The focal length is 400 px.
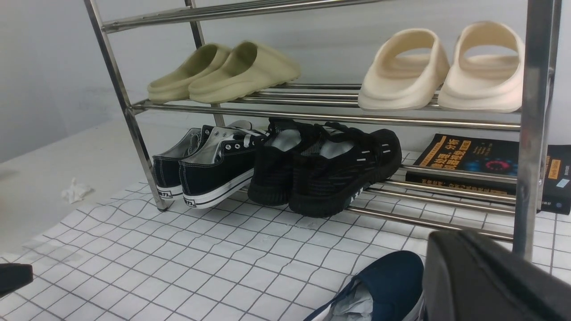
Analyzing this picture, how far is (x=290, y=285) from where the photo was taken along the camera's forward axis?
477 millimetres

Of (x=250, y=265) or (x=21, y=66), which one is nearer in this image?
(x=250, y=265)

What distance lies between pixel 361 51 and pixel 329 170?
38.2 cm

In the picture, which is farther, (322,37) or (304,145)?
(322,37)

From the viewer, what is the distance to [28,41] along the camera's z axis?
135.9cm

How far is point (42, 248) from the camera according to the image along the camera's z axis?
64.7 centimetres

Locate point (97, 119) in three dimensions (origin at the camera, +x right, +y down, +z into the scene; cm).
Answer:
(-67.8, -16.8, 140.7)

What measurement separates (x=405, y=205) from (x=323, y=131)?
17.0 centimetres

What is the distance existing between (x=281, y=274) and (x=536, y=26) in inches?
14.46

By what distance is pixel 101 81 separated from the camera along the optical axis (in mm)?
1320

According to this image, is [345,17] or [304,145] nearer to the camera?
[304,145]

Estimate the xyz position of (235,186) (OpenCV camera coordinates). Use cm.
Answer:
(-8.5, 2.7, 59.3)

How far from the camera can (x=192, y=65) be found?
768 millimetres

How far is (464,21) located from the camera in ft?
2.356

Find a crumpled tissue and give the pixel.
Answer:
(75, 191)

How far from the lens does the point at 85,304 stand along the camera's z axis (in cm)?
50.0

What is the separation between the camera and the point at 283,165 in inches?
21.84

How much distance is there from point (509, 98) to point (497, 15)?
36.2cm
